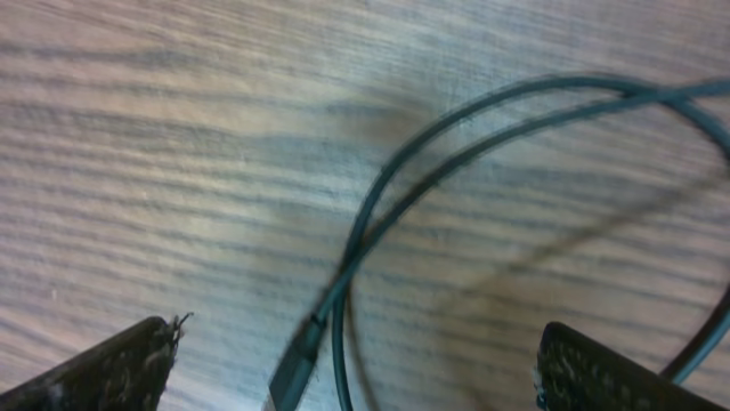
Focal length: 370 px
1. Estimate depth: point (37, 170). Give it in cm.
~14.4 cm
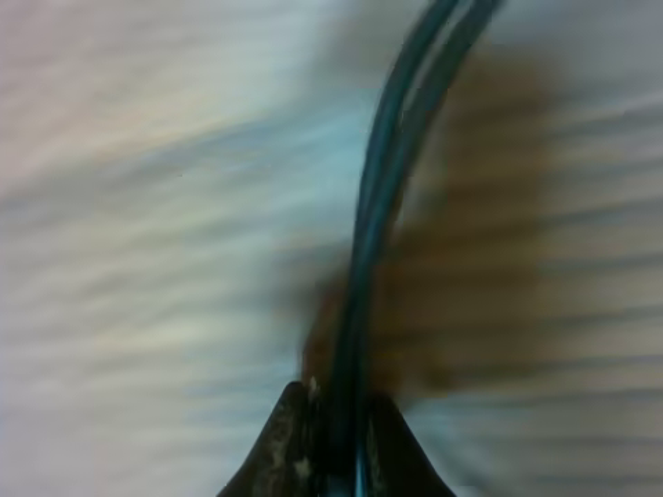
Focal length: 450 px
2. Estimate depth: point (325, 109). Give it in cm.
~8.5 cm
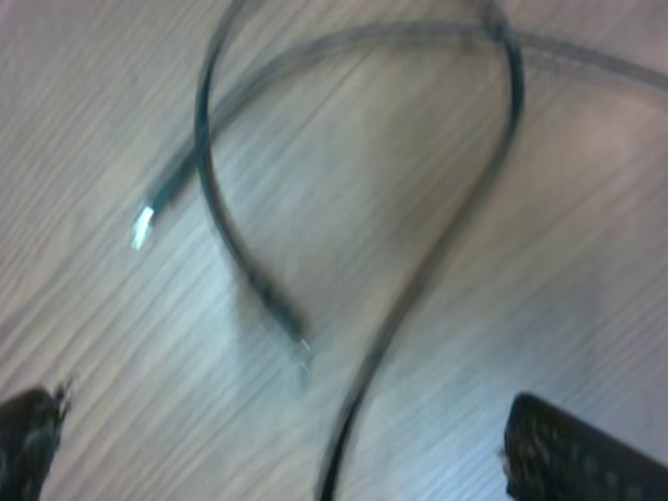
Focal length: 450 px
3. Estimate depth: point (231, 194). Give it in cm.
~19.0 cm
